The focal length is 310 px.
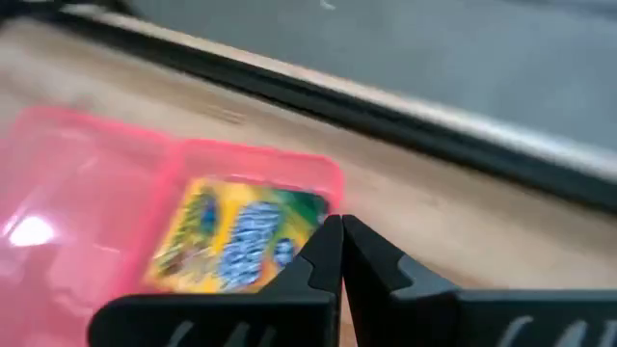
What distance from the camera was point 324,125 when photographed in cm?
24.6

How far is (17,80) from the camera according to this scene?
0.33 m

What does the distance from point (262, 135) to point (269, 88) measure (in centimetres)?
4.2

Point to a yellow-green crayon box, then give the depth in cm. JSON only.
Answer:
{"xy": [241, 240], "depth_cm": 17.8}

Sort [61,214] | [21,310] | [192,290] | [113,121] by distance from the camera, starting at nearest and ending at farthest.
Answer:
[192,290] < [21,310] < [61,214] < [113,121]

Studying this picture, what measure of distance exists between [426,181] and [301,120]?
0.352ft

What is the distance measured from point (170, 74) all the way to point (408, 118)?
0.22 meters

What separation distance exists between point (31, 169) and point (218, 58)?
0.20m

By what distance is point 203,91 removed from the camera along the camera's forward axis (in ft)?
0.92

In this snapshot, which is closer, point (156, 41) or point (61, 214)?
point (61, 214)

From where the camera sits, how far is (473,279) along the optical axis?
0.19 meters

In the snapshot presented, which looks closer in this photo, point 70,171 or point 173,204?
point 173,204

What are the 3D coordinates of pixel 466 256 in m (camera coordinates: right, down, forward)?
(0.095, 0.052, 0.194)

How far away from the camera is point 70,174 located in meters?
0.27

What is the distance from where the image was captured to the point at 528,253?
0.19 metres

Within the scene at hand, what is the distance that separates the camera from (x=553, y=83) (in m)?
0.23

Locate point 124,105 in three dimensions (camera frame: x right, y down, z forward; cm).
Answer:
(-17.8, -6.3, 28.8)

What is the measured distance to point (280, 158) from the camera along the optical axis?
24.1 centimetres
